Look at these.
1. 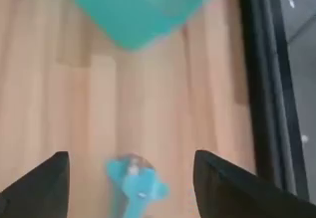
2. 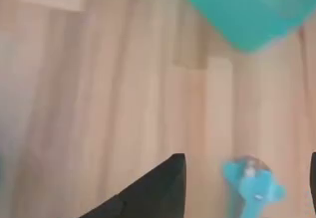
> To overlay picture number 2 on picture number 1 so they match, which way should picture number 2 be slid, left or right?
left
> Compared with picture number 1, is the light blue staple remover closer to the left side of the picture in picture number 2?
no
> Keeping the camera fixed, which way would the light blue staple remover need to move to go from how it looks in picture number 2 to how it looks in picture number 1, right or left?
left
